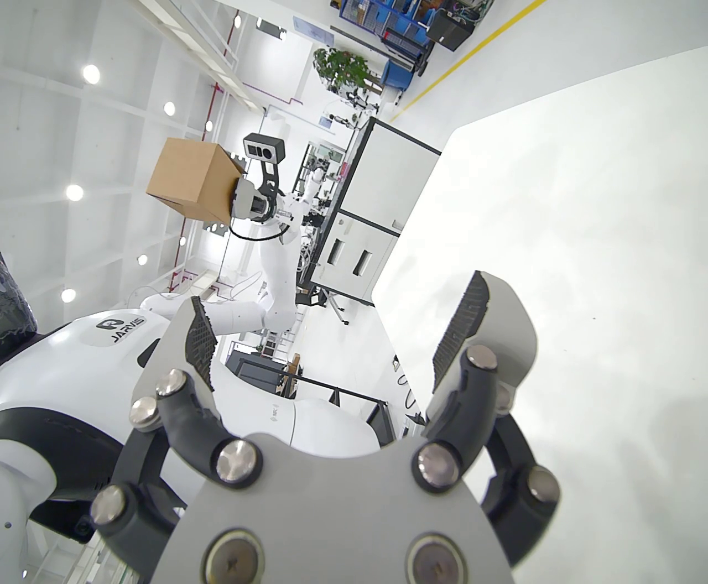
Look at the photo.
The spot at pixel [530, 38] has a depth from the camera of 165cm.
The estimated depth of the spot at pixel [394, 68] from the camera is 415cm.
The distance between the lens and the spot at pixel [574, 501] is 21cm.
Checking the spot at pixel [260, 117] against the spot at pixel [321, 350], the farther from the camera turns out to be the spot at pixel [260, 117].
